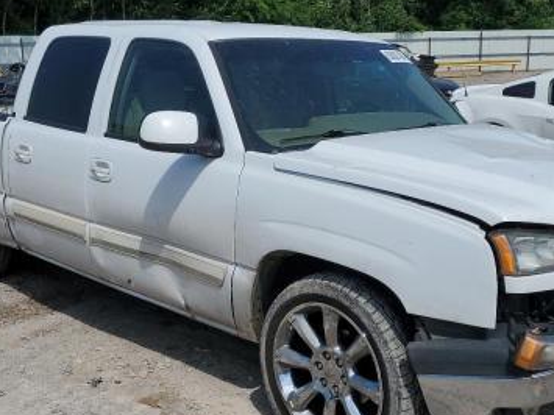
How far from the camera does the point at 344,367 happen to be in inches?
145

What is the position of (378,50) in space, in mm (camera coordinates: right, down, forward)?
(580, -893, 5039)

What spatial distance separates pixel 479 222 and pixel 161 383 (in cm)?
221

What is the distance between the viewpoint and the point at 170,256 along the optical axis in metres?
4.40

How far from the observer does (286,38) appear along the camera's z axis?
473 centimetres

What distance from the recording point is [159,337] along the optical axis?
540 centimetres

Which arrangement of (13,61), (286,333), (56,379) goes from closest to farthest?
(286,333), (56,379), (13,61)

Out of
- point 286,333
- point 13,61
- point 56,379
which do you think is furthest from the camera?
point 13,61

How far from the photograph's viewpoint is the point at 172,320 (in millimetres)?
5722

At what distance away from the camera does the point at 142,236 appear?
456cm

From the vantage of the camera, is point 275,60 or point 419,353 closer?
point 419,353

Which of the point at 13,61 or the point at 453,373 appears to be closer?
the point at 453,373

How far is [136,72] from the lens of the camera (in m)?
4.79

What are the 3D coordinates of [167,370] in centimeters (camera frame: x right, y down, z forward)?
(-61, 91, 488)

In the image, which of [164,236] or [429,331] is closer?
[429,331]

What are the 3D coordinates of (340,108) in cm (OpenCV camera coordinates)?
(33, -50, 450)

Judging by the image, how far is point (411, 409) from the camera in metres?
3.46

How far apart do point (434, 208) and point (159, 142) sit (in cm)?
130

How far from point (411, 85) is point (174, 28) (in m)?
1.35

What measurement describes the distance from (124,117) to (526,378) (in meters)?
2.61

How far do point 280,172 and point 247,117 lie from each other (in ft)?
1.36

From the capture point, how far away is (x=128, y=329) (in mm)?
5562

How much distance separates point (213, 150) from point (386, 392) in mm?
1387
